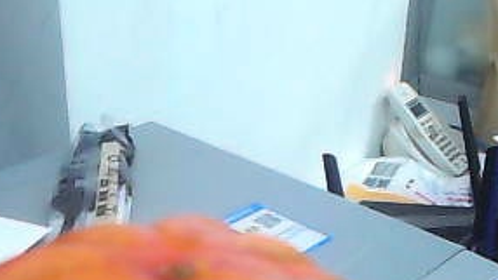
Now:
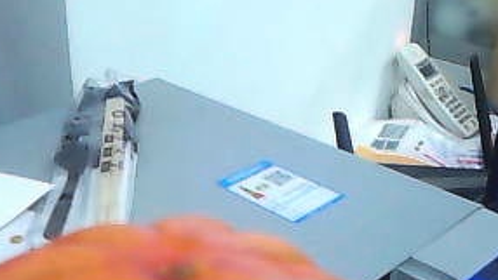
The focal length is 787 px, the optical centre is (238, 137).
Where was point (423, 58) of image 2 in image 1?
[414, 97]
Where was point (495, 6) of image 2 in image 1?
[482, 47]
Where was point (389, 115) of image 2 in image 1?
[380, 153]
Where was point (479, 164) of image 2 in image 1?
[469, 202]
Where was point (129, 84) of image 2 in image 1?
[124, 128]
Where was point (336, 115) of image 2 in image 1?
[326, 157]
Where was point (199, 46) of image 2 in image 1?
[193, 88]
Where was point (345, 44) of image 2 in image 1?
[336, 85]
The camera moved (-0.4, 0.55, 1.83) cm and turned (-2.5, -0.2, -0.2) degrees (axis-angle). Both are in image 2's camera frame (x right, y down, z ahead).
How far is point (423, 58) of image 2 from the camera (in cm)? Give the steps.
In image 1: (414, 97)
Lens distortion: small
Without the rotation = (414, 97) rotated by (2.5, 0.2, 0.2) degrees = (418, 63)
Shift in x = 418 - 423 = -5 px, too small to triangulate
Depth by eye: about 112.7 cm
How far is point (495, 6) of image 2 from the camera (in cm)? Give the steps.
In image 1: (482, 47)
Lens distortion: small
Without the rotation = (482, 47) rotated by (2.5, 0.2, 0.2) degrees = (487, 13)
Shift in x = 487 - 495 = -8 px, too small to triangulate
Depth by eye: about 123.0 cm
